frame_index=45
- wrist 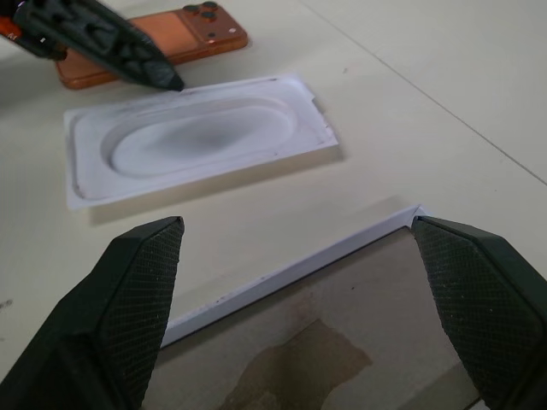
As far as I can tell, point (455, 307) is 7.9 cm from the camera.
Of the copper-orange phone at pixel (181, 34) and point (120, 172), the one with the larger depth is the copper-orange phone at pixel (181, 34).
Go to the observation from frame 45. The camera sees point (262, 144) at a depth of 22.5 cm.
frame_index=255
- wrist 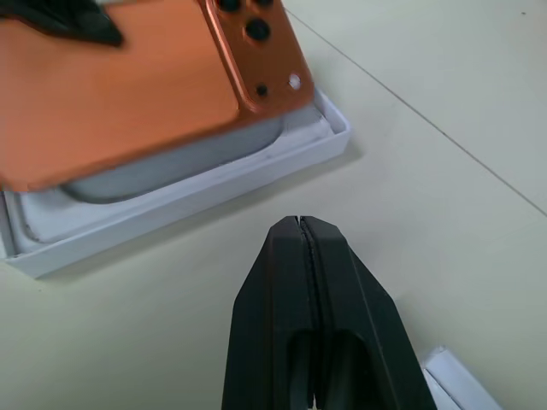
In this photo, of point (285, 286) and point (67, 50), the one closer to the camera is point (285, 286).
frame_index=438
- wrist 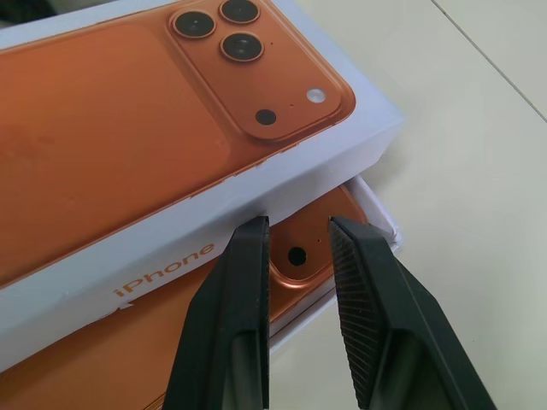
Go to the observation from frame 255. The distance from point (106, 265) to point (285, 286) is 12.4 cm.
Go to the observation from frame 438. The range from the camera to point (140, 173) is 9.3 cm.
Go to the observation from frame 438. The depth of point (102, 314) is 9.5 cm.
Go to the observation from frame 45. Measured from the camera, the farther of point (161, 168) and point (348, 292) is point (161, 168).
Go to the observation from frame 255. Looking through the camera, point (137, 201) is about 17.0 cm away.
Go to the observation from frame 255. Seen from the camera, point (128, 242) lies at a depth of 16.4 cm.
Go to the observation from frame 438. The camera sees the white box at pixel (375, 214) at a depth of 13.2 cm.
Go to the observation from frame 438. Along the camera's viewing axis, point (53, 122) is 9.8 cm out.
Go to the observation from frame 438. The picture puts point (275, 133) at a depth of 10.4 cm.
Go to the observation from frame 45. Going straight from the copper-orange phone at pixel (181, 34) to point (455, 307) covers 29.7 cm.
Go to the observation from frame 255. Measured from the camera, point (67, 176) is 14.3 cm away.
